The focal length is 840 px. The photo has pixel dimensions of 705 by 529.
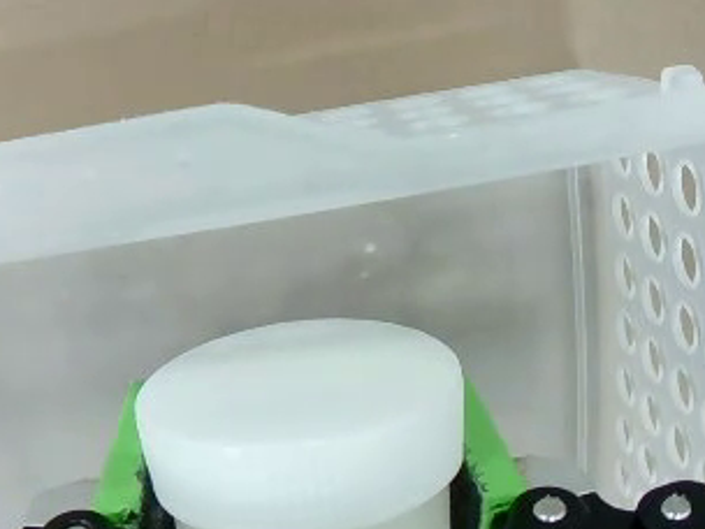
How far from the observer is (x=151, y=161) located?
0.08 meters

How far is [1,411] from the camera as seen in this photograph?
0.17m

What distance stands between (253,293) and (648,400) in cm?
7.9

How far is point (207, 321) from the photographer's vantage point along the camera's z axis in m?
0.17

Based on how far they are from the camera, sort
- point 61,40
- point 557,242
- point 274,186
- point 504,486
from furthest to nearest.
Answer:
point 557,242 > point 61,40 > point 504,486 > point 274,186

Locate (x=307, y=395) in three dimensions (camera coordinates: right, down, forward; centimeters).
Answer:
(-0.7, 2.0, 12.6)

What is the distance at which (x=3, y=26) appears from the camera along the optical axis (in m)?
0.14

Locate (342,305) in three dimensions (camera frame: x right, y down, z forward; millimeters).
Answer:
(-2, 8, 166)

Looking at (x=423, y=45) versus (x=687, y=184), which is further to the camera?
(x=423, y=45)

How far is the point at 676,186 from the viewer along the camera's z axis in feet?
0.41

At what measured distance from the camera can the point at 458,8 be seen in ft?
0.48

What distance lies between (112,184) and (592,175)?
0.11 m

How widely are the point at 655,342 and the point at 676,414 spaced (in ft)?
0.05

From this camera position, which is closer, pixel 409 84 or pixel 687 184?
pixel 687 184

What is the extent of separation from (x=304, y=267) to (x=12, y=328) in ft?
0.20

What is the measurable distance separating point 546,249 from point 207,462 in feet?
0.27

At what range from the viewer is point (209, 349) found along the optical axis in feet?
0.47

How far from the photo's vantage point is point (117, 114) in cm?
14.9

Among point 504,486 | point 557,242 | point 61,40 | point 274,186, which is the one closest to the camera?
point 274,186

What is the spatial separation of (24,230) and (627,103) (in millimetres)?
61

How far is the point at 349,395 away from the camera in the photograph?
12.5 cm

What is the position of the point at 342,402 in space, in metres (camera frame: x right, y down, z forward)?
(-0.001, 0.020, 0.123)

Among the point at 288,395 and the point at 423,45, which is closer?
the point at 288,395
